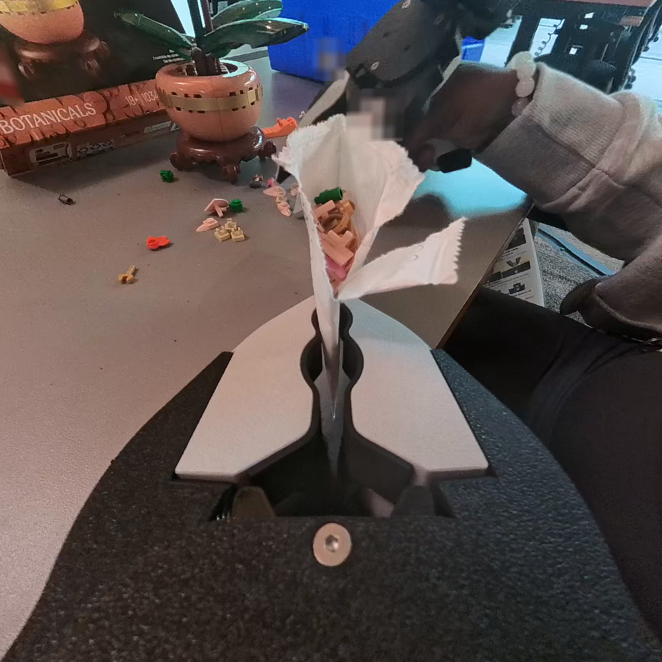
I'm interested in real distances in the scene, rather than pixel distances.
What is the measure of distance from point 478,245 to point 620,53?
2107mm

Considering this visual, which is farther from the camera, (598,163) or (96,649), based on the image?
(598,163)

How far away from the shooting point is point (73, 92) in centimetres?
25.4

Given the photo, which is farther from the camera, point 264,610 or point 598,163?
point 598,163

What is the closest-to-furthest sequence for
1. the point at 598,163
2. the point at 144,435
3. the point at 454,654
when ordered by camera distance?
1. the point at 454,654
2. the point at 144,435
3. the point at 598,163

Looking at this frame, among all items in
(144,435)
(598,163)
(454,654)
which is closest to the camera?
(454,654)

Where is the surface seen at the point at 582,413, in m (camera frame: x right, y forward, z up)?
(0.180, 0.231, -0.058)

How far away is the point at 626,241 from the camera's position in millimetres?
253

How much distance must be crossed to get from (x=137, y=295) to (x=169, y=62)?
0.255m

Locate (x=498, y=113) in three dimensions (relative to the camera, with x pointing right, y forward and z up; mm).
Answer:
(120, 225, 157)

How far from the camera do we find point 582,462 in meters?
0.209

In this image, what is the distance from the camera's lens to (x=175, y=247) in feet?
0.722

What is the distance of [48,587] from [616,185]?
1.091 feet

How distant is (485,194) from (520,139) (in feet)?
0.175

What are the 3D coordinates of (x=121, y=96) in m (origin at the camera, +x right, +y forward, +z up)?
(-0.182, 0.274, 0.205)

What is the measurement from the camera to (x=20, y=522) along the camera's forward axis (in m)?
0.117

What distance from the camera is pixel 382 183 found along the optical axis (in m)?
0.117

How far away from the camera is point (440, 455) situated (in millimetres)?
67

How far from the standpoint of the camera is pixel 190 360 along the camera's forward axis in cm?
16.2

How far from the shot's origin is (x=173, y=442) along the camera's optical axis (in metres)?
0.071

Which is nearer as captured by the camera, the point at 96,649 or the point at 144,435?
the point at 96,649

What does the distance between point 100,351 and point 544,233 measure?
5.283 feet

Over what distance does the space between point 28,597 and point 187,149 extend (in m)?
0.290
